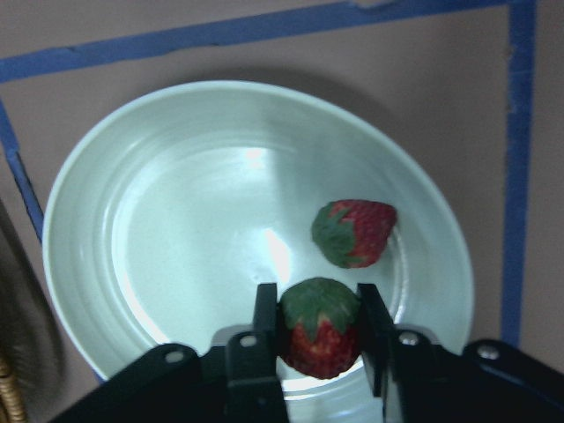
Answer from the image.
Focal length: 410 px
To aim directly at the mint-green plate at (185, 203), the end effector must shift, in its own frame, up.
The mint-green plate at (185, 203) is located 85 mm from the end effector's fingertips.
